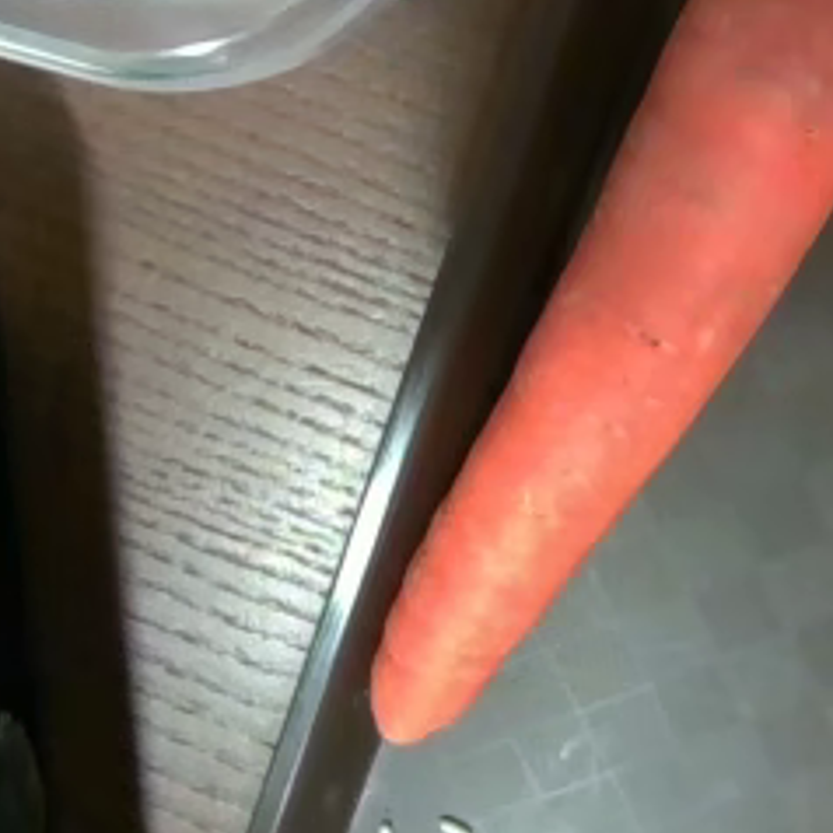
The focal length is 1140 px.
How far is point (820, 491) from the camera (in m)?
0.181
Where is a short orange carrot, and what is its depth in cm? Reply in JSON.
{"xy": [803, 29], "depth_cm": 13.5}
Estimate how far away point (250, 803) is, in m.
0.202
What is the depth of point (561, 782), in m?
0.196
